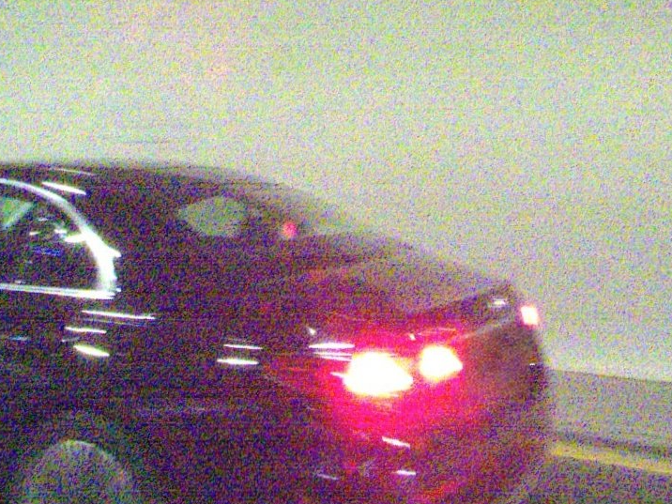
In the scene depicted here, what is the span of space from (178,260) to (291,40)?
4796 mm

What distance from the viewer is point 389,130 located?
282 inches

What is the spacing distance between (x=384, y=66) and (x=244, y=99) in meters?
1.33

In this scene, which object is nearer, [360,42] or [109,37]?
[360,42]

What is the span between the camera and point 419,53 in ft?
22.8

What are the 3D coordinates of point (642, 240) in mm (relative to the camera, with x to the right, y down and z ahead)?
(2026, -88, 6377)

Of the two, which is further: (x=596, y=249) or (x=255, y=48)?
(x=255, y=48)

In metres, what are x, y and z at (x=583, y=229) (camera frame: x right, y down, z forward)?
(1.69, -0.16, 6.54)

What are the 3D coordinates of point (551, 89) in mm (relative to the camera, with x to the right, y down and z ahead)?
(1512, -1110, 6592)

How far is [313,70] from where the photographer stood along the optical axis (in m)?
7.40

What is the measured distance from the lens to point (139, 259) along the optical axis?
308 cm

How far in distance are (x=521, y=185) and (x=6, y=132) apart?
5.29 meters

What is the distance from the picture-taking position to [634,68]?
6329 mm

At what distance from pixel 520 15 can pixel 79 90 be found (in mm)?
4272

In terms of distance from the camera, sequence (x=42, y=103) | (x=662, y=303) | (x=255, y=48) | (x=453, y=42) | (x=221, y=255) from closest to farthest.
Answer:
(x=221, y=255) → (x=662, y=303) → (x=453, y=42) → (x=255, y=48) → (x=42, y=103)

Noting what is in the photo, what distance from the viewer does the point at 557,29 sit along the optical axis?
6.47 meters

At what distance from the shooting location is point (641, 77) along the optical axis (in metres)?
6.32

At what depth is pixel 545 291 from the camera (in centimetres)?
661

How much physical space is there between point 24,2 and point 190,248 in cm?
674

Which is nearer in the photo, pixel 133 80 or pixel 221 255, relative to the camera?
pixel 221 255

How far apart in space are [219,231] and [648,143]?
4.26m

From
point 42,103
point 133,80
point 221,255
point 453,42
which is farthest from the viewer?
point 42,103

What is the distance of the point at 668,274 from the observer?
6296 mm
